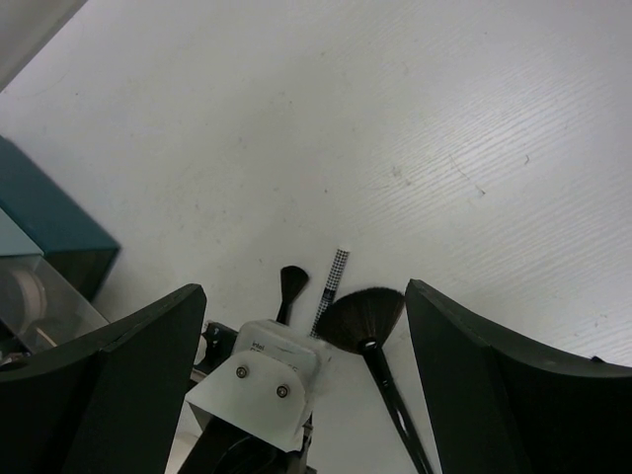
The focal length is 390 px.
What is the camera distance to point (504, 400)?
2.75 inches

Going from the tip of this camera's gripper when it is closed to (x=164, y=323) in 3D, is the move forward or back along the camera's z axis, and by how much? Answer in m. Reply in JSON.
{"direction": "back", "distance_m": 0.038}

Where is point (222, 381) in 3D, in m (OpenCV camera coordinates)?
(-0.041, 0.061, 0.167)

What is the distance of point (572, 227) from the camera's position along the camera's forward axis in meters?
0.27

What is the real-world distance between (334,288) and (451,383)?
0.764 ft

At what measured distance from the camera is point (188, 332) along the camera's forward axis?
0.13m

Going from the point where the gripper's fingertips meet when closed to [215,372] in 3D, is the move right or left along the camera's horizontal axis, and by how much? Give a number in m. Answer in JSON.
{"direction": "left", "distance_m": 0.039}

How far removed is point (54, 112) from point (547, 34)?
49.0cm

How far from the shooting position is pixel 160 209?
392 mm

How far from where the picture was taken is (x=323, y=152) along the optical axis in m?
0.33

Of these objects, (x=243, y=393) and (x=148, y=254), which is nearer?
(x=243, y=393)

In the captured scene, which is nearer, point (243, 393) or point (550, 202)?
point (243, 393)

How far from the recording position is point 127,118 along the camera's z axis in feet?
1.32

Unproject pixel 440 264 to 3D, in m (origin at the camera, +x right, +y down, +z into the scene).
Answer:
(0.095, 0.019, 0.301)

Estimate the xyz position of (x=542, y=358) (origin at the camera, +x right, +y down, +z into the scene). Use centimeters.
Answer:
(4.3, 2.3, 7.3)

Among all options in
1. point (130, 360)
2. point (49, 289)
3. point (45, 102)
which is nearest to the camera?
point (130, 360)

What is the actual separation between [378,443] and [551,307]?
6.88 inches

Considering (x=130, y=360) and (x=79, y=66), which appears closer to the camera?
(x=130, y=360)

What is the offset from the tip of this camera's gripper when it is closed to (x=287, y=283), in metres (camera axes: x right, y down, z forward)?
(-0.020, 0.018, 0.185)

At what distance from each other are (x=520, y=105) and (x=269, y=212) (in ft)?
0.71

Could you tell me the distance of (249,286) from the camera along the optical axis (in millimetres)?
360

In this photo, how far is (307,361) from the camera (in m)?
0.17

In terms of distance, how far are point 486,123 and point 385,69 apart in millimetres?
90

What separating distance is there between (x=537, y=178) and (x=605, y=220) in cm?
5.2

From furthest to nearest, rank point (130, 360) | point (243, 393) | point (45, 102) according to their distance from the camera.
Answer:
point (45, 102) > point (243, 393) > point (130, 360)

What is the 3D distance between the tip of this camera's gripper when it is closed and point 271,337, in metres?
0.03

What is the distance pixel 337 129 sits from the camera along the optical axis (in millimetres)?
326
